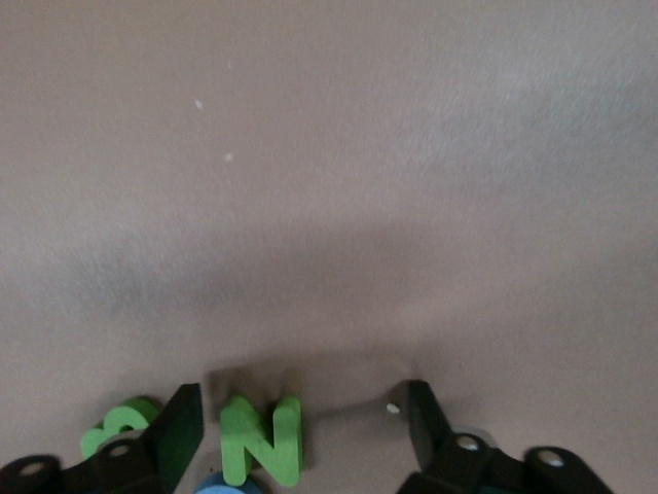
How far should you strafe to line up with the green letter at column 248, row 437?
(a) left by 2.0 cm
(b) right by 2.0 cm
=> (a) left by 2.0 cm
